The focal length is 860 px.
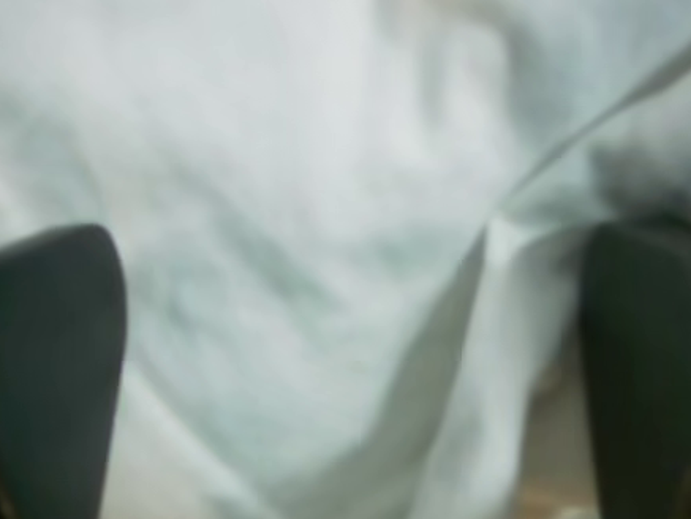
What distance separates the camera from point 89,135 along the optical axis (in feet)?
0.440

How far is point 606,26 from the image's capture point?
118 mm

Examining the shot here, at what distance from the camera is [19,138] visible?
0.452 ft

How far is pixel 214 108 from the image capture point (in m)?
0.125

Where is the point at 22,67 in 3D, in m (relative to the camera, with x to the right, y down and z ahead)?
(-0.049, -0.029, 0.135)

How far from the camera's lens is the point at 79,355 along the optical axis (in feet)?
0.327

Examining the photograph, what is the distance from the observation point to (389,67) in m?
0.114

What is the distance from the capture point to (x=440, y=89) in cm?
11.1

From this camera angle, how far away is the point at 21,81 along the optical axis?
0.136 metres

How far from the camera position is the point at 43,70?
0.441 feet
